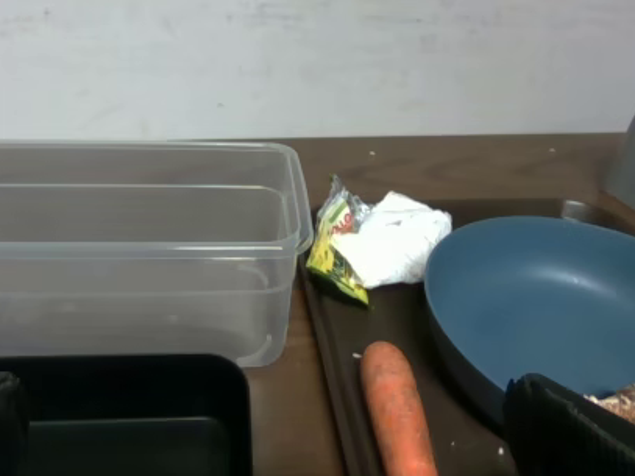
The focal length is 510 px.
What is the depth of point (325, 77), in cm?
59.0
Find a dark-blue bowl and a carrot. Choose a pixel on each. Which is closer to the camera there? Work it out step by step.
Dark-blue bowl: pixel (567, 301), depth ≈ 36.6 cm
Carrot: pixel (397, 415), depth ≈ 25.6 cm
Compare the depths: 25.6 < 36.6
Answer: carrot
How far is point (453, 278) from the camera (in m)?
0.350
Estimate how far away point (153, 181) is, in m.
0.370
